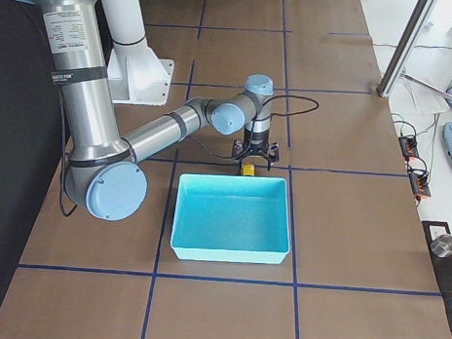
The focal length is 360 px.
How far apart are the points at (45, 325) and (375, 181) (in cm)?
108.2
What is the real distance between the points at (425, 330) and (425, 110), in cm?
96.9
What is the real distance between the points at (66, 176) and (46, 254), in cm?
51.2
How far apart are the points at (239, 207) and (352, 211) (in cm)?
36.0
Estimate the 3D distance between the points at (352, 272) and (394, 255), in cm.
14.2
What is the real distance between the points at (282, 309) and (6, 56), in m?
1.052
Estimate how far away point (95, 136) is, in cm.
65.1
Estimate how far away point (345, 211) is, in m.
1.143
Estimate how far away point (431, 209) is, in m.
1.263
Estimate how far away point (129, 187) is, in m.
0.681
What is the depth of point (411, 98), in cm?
158.5
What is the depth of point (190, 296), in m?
0.987
